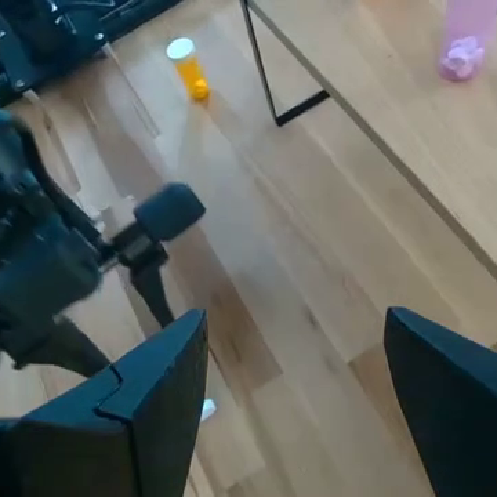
up-down alignment to the orange bottle at (180, 49), tool frame: 0.08 meters up
fingertip plane to the orange bottle at (180, 49): 0.37 meters
the orange bottle at (180, 49) side-to-side offset: 0.09 meters to the left
